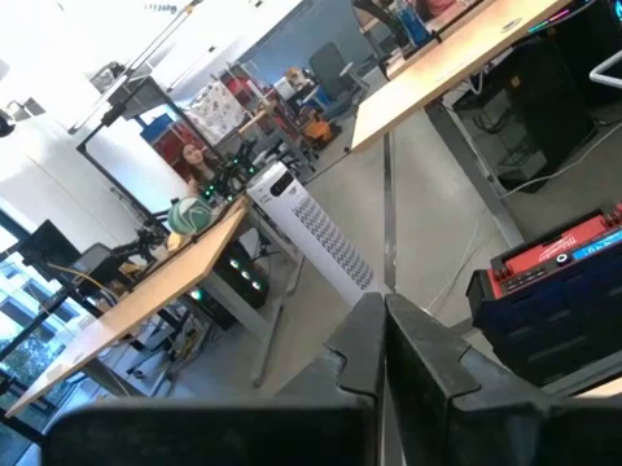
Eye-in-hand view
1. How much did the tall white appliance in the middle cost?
I can't tell its price from the photo.
2. Which is nearer in depth, the surface at (266, 324) or the surface at (538, 420)?
the surface at (538, 420)
3. In terms of distance from the camera, does the surface at (205, 57) exceed the surface at (175, 224)?
yes
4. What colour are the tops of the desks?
The desk tops are a light wood brown.
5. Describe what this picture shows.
A tilted view of a cluttered workshop or lab with wooden-topped desks, computers, a tall white appliance, a black-and-red box and a dark gripper in the foreground.
6. Guess how far the black-and-red toolbox @ (595, 280) is from the lens. I need it in m.
about 0.94 m
7. How far does the surface at (421, 218) lie from the point of view of this shot? I need it in m.
about 2.60 m
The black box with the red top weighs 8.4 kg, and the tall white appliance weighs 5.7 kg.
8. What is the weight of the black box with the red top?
8.4 kg
